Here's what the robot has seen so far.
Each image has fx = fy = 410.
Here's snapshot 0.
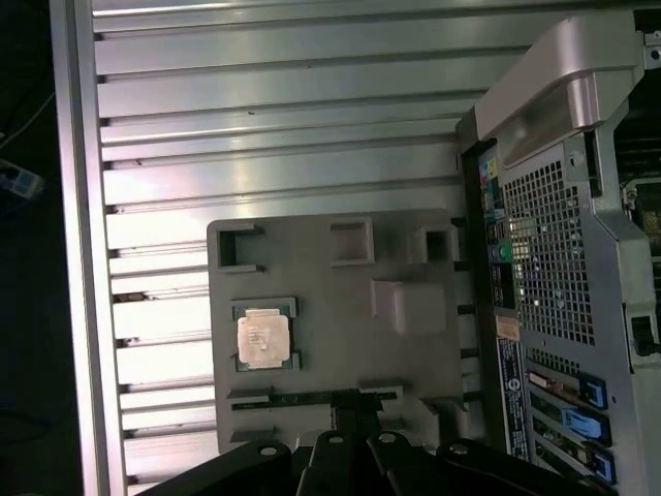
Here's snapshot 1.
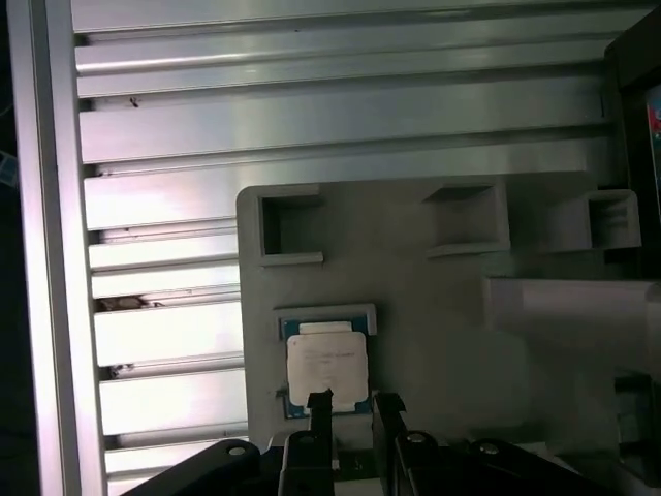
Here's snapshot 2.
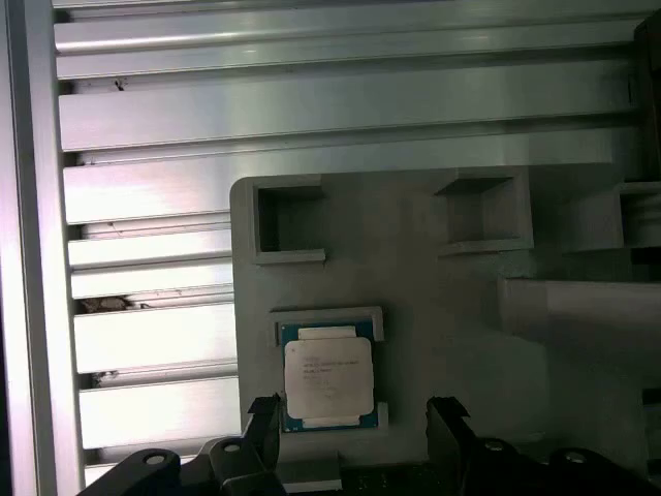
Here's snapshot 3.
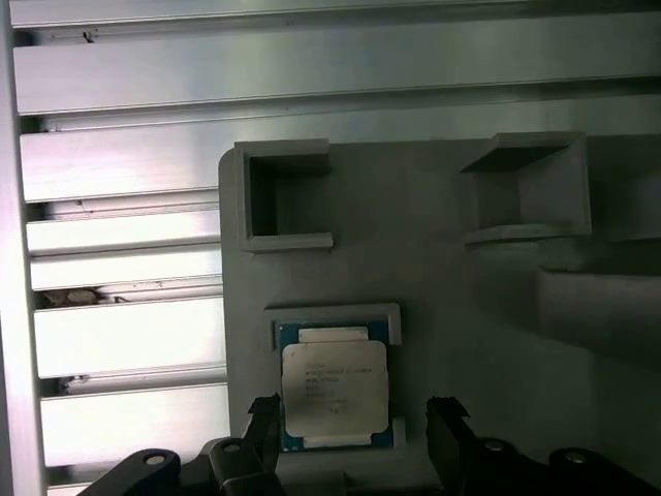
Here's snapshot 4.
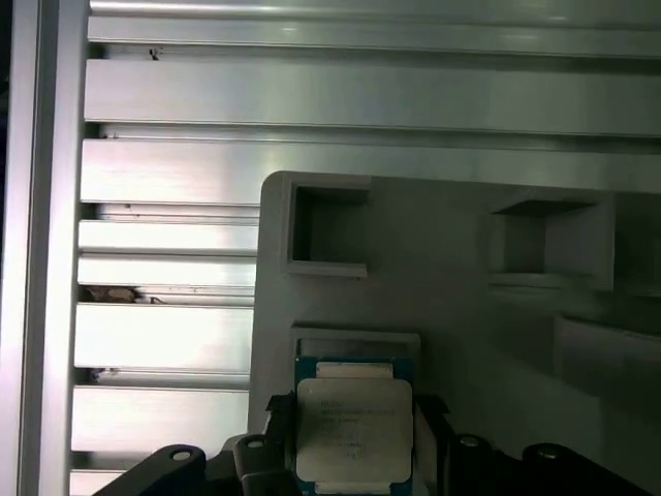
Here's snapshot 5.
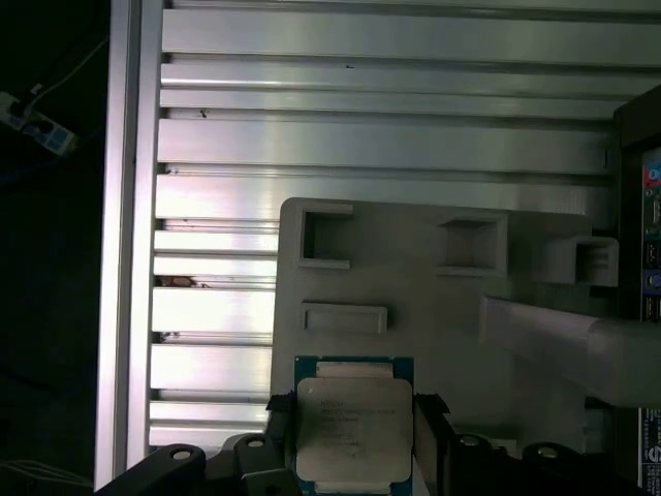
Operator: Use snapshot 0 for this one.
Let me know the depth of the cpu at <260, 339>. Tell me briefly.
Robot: 34.1cm from the camera.
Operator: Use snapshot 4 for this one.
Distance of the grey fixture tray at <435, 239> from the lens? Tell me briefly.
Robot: About 19.1cm.
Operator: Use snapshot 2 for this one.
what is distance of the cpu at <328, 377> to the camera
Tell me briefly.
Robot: Around 20.0cm.
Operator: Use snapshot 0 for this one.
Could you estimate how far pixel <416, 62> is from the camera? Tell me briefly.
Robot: About 37.8cm.
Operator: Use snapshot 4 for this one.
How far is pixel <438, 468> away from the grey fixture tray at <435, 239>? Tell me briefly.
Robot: My estimate is 10.4cm.
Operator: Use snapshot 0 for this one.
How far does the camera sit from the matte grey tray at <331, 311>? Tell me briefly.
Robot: It's about 35.9cm away.
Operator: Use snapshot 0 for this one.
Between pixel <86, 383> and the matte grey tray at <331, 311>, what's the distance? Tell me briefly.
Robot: Straight line: 22.3cm.
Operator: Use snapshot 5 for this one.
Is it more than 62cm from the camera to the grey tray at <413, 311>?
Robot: No.
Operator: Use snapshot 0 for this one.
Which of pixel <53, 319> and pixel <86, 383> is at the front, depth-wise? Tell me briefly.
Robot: Pixel <86, 383>.
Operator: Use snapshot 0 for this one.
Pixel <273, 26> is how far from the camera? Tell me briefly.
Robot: 37.5cm.
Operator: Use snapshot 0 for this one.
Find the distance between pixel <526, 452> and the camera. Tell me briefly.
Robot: Looks like 35.1cm.
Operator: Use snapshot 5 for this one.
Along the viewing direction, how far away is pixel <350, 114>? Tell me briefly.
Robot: 29.0cm from the camera.
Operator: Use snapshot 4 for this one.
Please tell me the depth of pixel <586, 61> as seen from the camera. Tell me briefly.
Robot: It's 20.1cm away.
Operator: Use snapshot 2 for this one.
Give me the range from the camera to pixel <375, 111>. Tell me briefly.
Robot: Maybe 22.6cm.
